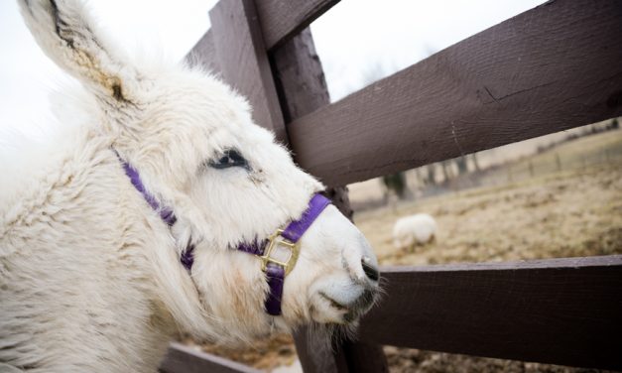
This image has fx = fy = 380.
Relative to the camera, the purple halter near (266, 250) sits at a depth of 20 inches.
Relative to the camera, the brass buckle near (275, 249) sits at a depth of 20 inches.
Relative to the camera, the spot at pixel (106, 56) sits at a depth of 19 inches.
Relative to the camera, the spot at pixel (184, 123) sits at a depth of 20 inches.
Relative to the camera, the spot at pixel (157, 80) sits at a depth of 21 inches.
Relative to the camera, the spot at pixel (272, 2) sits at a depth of 24 inches.
